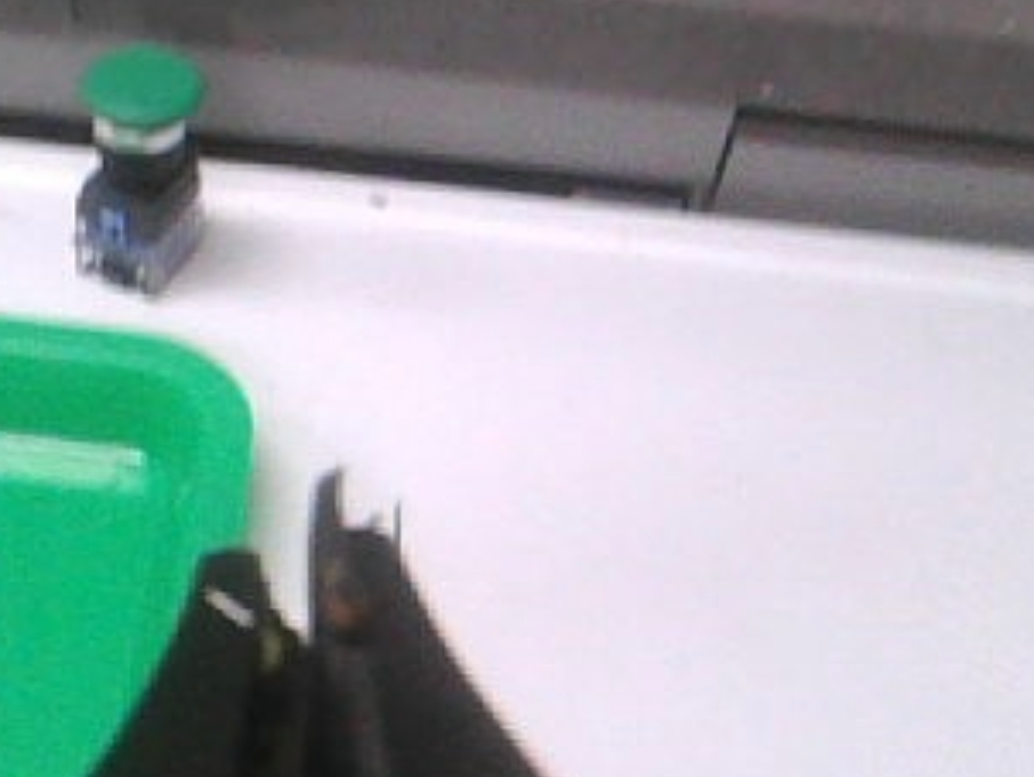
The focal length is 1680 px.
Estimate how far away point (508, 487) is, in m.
0.495
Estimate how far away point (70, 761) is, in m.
0.417
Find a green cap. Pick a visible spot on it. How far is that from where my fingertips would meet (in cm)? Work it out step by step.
Where the fingertips would meet: at (313, 676), depth ≈ 11.7 cm
Green cap: at (138, 83), depth ≈ 51.3 cm
Ahead = object depth - fingertip depth = 51.3 - 11.7 = 39.6 cm
Right of the fingertips ≈ -4.3 cm
Down from the fingertips ≈ -7.1 cm
Distance = √(ahead² + right² + down²) = √(39.6² + (-4.3)² + (-7.1)²) = 40.5 cm
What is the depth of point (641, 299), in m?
0.562
